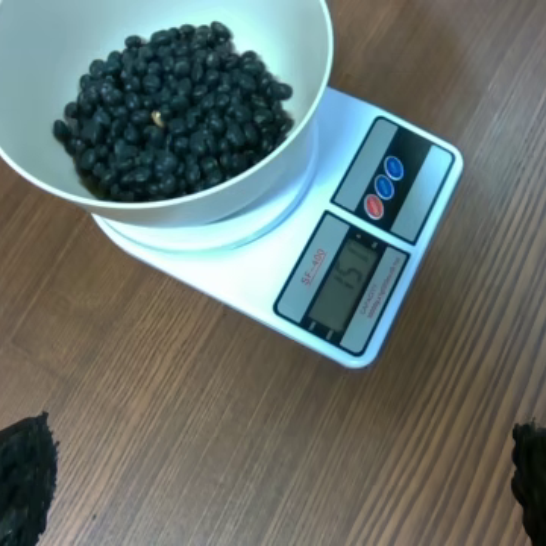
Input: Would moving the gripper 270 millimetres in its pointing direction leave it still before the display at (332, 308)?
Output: no
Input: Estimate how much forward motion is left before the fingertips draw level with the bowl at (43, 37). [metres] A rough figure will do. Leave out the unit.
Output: 0.22
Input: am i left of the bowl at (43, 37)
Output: no
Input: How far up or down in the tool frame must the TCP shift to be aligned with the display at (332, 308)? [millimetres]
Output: down 65
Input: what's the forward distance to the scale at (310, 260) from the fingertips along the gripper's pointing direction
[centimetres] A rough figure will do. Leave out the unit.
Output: 18
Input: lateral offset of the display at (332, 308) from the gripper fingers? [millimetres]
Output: right 21
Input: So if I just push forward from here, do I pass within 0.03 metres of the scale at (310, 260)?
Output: no
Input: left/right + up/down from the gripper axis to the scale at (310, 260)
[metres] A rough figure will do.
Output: right 0.01 / down 0.04
